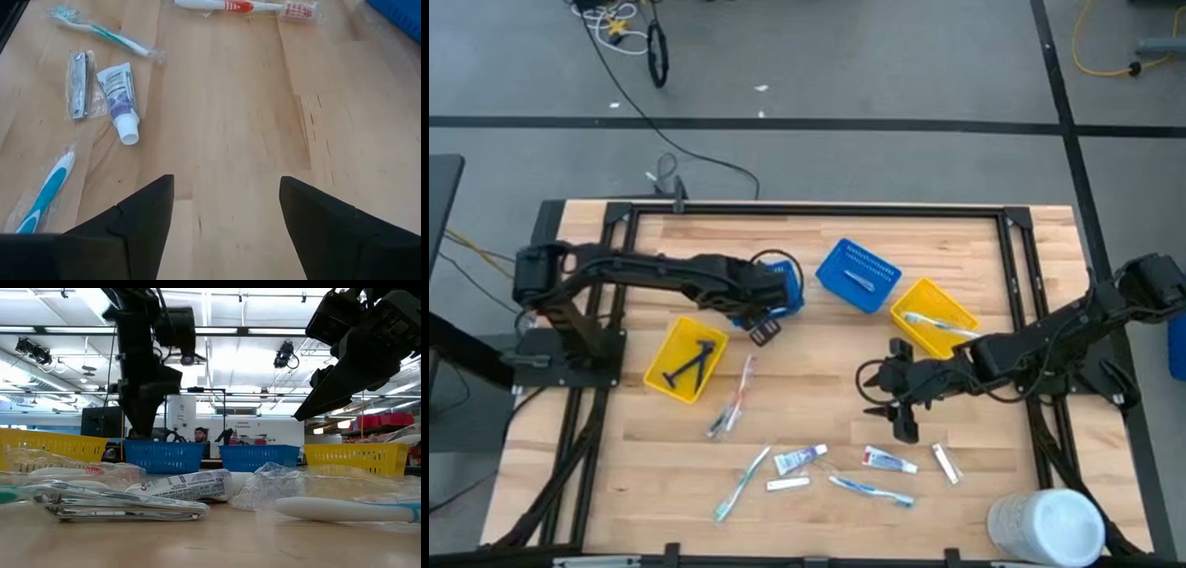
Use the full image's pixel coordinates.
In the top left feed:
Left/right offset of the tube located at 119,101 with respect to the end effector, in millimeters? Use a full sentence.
Compared with the fingertips, the tube located at 119,101 sits off to the side by 88 millimeters to the left.
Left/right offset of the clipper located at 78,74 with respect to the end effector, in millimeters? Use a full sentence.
Compared with the fingertips, the clipper located at 78,74 sits off to the side by 143 millimeters to the left.
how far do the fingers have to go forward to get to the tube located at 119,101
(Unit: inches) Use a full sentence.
The forward distance from the fingertips along the approach axis to the tube located at 119,101 is 4.8 inches.
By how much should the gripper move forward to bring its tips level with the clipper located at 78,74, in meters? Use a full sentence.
The clipper located at 78,74 lies ahead of the gripper tips, along the gripper axis, by 0.168 meters.
